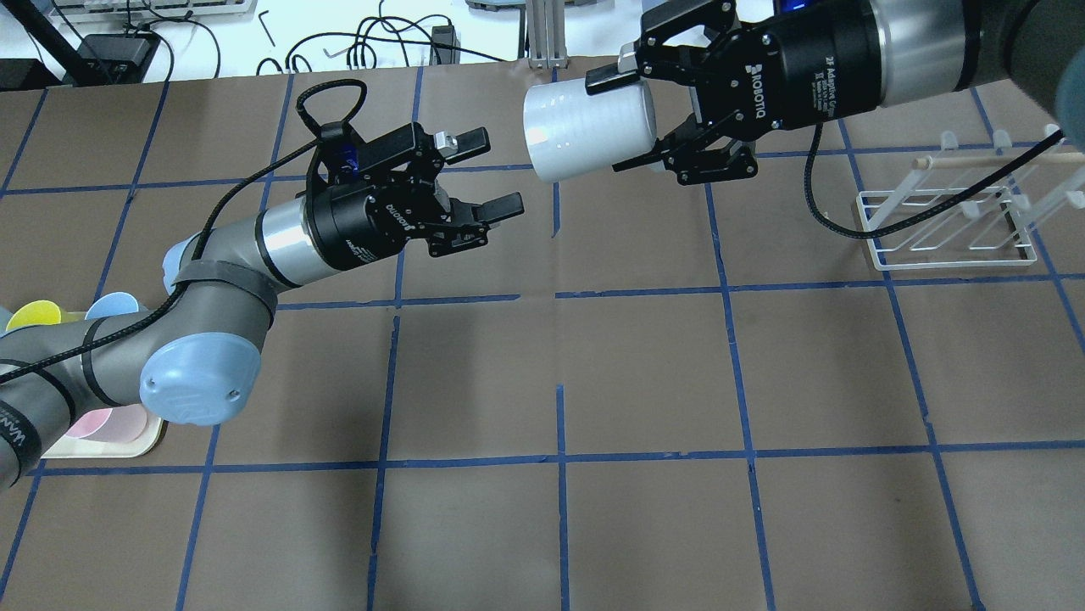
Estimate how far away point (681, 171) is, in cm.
45.1
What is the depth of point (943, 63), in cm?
34.6
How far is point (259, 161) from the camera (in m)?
1.017
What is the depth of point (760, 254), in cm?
89.8
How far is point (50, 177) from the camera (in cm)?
104.0
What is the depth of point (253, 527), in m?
0.771
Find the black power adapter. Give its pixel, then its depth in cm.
(446, 35), 121.2 cm
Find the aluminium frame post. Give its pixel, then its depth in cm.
(546, 19), 97.4 cm
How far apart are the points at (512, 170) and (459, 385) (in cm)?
37.7
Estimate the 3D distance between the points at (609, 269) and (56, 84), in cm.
116.2
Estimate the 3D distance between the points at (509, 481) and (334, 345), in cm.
32.7
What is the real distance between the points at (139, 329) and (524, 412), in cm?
47.4
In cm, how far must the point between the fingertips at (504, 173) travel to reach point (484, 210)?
5.7
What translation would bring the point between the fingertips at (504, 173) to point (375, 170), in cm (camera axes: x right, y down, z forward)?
-9.8, 0.9, -5.0
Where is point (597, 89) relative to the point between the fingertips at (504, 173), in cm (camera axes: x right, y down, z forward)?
7.1, -3.4, -10.6
